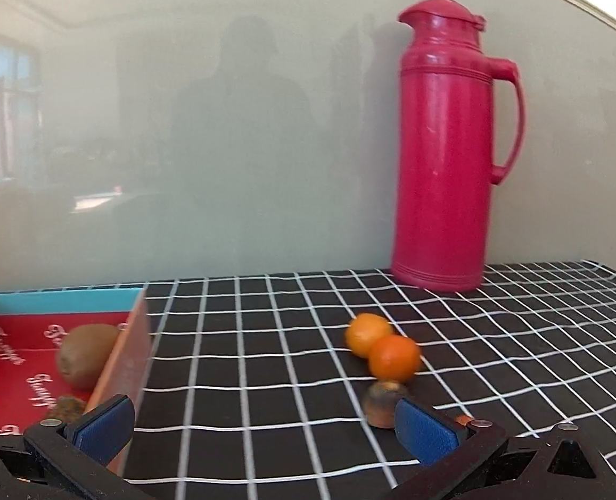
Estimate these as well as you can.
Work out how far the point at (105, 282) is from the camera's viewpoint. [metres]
0.508 metres
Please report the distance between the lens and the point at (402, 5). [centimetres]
49.6 centimetres
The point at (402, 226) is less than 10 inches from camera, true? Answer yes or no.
No
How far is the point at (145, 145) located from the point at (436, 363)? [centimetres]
43.0 centimetres
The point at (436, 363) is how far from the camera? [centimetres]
31.3 centimetres
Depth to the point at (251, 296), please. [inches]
17.4 inches
